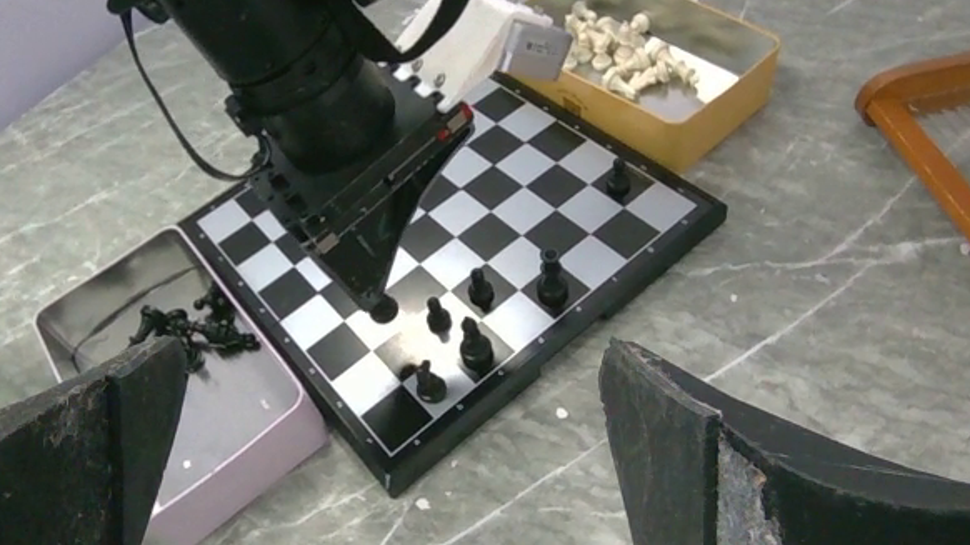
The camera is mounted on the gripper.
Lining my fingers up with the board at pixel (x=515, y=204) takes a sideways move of 0.072 metres to the right.
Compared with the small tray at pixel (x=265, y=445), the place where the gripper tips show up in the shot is higher.
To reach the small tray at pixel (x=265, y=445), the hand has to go left.
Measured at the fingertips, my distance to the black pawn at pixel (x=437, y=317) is 0.301 metres.
